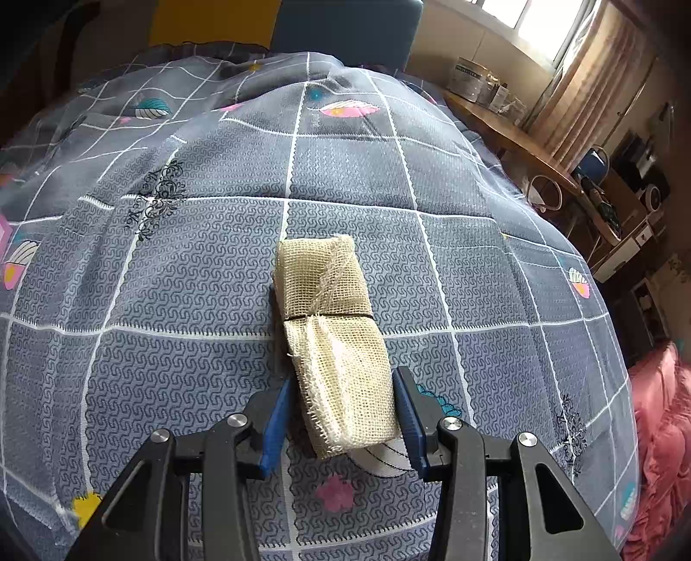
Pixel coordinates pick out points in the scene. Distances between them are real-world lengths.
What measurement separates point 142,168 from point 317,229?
0.176 metres

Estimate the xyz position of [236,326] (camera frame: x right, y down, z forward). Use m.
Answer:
(-0.055, 0.013, 0.129)

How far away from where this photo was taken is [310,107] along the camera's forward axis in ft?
0.810

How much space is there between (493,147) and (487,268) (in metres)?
0.551

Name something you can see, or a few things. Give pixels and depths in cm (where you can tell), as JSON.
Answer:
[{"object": "wooden side table", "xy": [518, 143], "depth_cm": 53.2}, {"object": "folded beige mesh cloth", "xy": [337, 332]}, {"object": "grey checked bedspread", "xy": [173, 302], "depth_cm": 12.5}]

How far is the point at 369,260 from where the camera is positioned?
0.562ft

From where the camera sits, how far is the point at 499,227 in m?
0.230

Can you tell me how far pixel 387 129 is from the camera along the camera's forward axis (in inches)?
9.62

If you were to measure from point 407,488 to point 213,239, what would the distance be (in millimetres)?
180

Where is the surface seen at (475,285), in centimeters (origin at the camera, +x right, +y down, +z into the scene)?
(10.1, -1.2, 18.6)

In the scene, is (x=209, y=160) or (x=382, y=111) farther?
(x=382, y=111)

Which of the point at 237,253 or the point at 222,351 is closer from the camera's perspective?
the point at 222,351

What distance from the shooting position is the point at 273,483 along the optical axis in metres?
0.095

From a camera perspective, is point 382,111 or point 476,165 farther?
point 476,165

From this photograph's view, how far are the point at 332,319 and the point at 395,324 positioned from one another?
4.9 centimetres

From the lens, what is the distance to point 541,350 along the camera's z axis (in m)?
0.174

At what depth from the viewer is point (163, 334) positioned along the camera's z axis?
115mm

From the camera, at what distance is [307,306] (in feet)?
0.394
